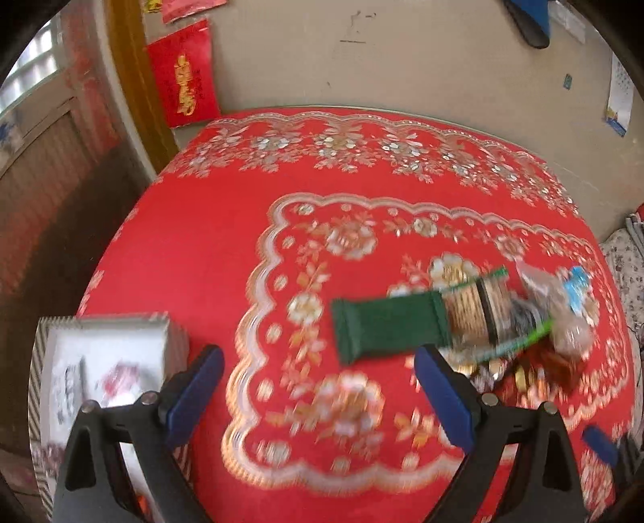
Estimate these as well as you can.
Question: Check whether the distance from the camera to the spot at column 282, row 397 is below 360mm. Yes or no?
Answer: yes

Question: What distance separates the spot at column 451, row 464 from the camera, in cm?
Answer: 12cm

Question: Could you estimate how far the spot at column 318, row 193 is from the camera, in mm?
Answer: 271mm

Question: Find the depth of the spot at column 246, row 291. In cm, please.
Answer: 20cm

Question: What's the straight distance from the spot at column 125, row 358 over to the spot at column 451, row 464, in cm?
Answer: 28cm

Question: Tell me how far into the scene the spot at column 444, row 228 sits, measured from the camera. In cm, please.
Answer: 24cm

